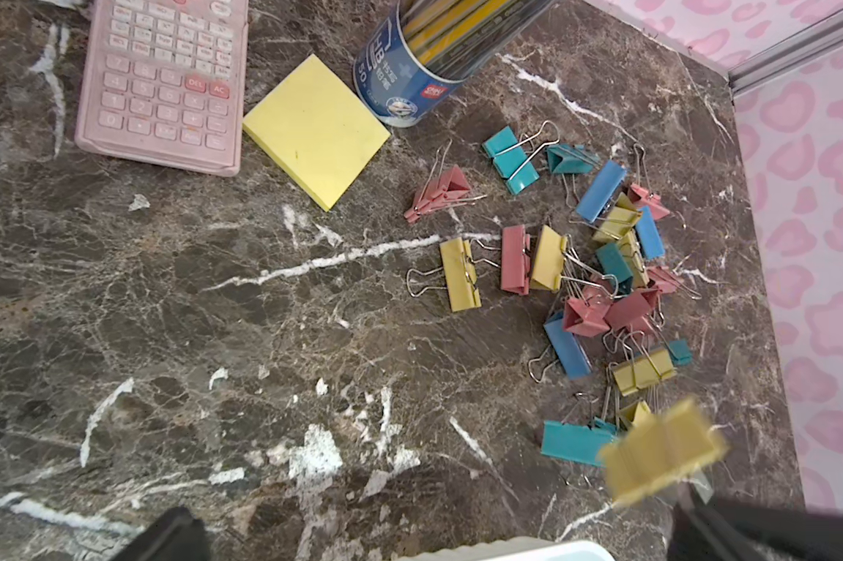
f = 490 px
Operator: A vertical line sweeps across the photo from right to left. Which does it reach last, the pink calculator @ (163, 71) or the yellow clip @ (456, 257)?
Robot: the pink calculator
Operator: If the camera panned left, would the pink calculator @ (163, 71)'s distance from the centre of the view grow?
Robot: no
